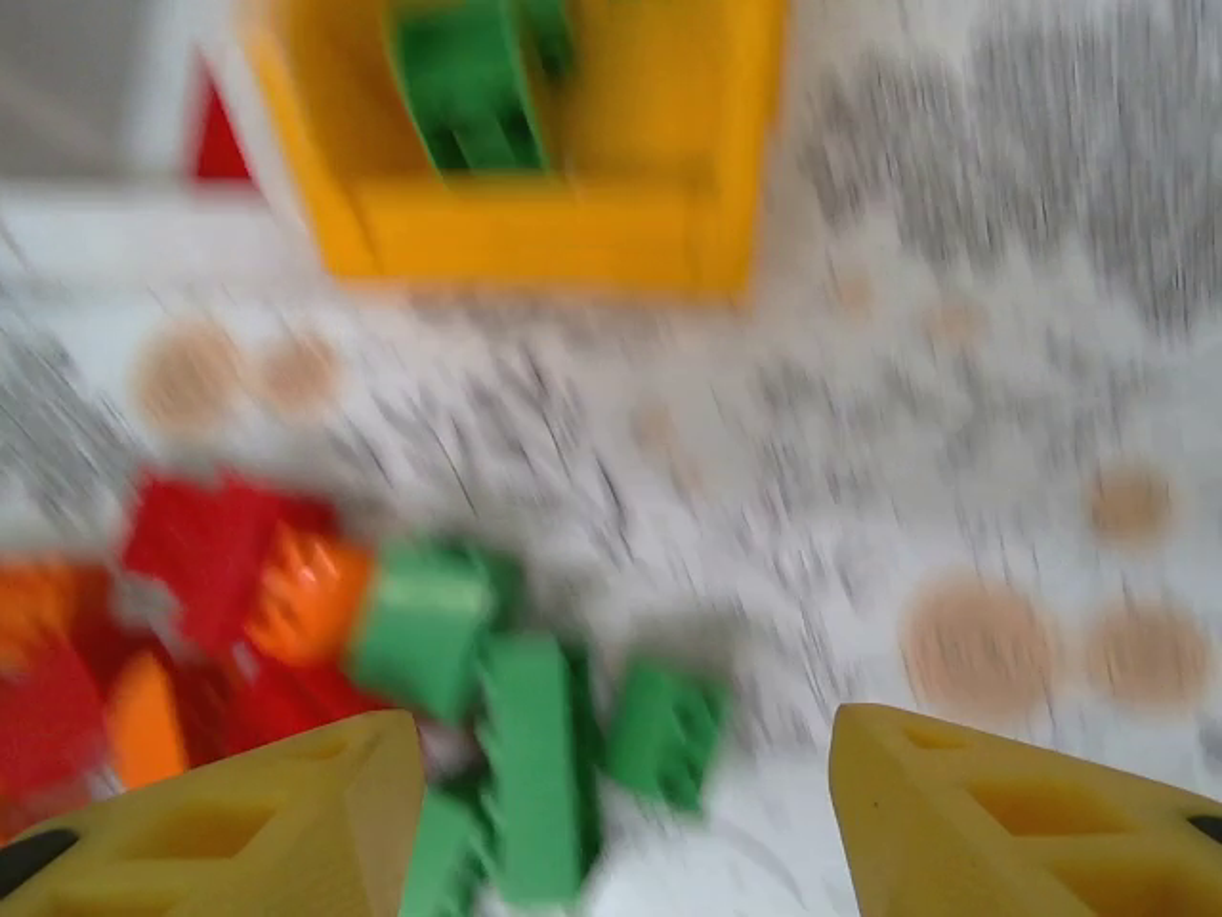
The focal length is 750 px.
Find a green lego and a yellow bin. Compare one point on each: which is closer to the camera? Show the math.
Green lego: at (663, 734), depth ≈ 17.9 cm
Yellow bin: at (669, 106), depth ≈ 23.4 cm
Compare the depths: 17.9 < 23.4
Closer: green lego
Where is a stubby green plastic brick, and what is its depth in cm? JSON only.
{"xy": [541, 730], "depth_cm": 18.2}
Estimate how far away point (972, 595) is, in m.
0.199
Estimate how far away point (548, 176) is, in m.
0.210
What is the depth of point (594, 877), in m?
0.191
